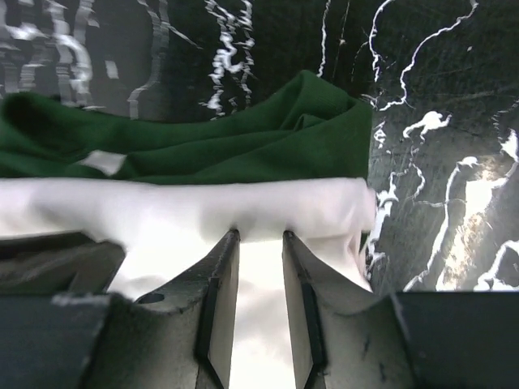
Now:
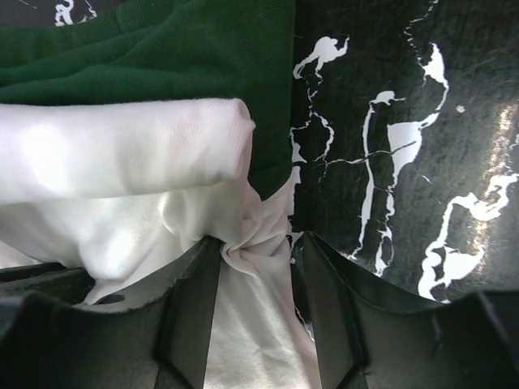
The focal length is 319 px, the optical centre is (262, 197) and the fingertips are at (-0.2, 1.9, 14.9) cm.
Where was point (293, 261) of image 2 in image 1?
[369, 276]
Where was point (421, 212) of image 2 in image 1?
[479, 249]
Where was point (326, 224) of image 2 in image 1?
[403, 249]
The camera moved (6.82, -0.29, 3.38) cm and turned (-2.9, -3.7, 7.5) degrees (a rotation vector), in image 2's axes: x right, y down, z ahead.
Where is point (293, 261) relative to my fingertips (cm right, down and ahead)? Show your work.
Match in image 1: (369, 276)
Lens distortion: small
Corrected for the turn = (369, 276) rotated by (2.9, 3.7, -7.5) degrees = (400, 245)
Shift in x = 400 - 293 = 107 px
Pixels from centre = 400 - 262 = 138 px
Depth = (focal length * move right - pixels from centre * move ahead) / shift = (319 * 6.82 - 138 * 3.38) / 107 = (2175.58 - 466.44) / 107 = 1709.14 / 107 = 16.0 cm
Right of the camera = (x - centre x) * depth / focal length = (293 - 262) * 16.0 / 319 = 1.6 cm
Down from the camera = (y - centre y) * depth / focal length = (261 - 197) * 16.0 / 319 = 3.2 cm
Offset = (right, down, depth) - fingertips = (1.6, 3.2, 16.0) - (-0.2, 1.9, 14.9) = (1.8, 1.3, 1.1) cm
Would the fingertips close on that exact spot? maybe
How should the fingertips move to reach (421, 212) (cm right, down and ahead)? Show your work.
Match in image 1: (479, 249)
Lens distortion: small
Corrected for the turn = (479, 249) rotated by (2.9, 3.7, -7.5) degrees = (514, 203)
Shift in x = 514 - 421 = 93 px
Pixels from centre = 514 - 262 = 252 px
Depth = (focal length * move right - pixels from centre * move ahead) / shift = (319 * 6.82 - 252 * 3.38) / 93 = (2175.58 - 851.76) / 93 = 1323.82 / 93 = 14.2 cm
Right of the camera = (x - centre x) * depth / focal length = (421 - 262) * 14.2 / 319 = 7.1 cm
Down from the camera = (y - centre y) * depth / focal length = (212 - 197) * 14.2 / 319 = 0.7 cm
Offset = (right, down, depth) - fingertips = (7.1, 0.7, 14.2) - (-0.2, 1.9, 14.9) = (7.3, -1.2, -0.7) cm
Would the fingertips close on that exact spot? no
